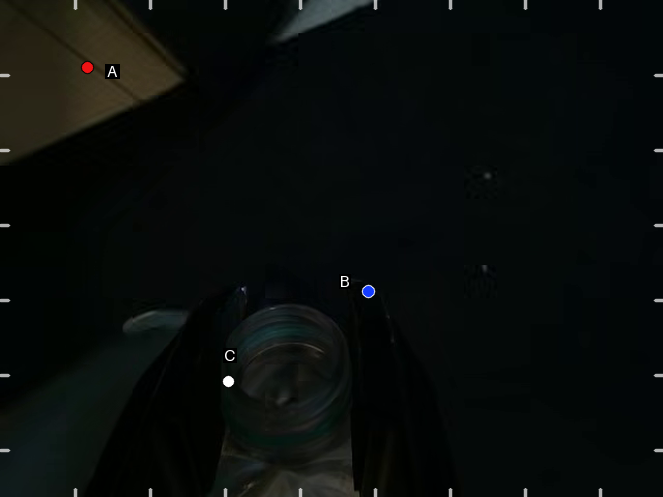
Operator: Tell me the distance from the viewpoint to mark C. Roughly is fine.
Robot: 0.08 meters
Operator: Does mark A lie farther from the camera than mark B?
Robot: yes
